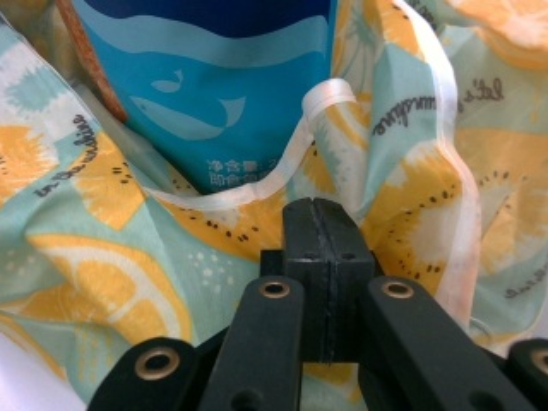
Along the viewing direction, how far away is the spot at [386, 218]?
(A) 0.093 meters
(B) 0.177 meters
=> A
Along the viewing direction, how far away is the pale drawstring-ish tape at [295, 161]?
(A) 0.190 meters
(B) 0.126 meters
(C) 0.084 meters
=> B
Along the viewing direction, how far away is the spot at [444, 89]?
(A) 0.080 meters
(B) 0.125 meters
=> A
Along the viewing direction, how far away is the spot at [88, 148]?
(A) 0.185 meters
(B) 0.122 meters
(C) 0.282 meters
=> B
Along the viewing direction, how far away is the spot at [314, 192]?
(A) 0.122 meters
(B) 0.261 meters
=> A
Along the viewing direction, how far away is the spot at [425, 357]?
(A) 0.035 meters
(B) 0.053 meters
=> B
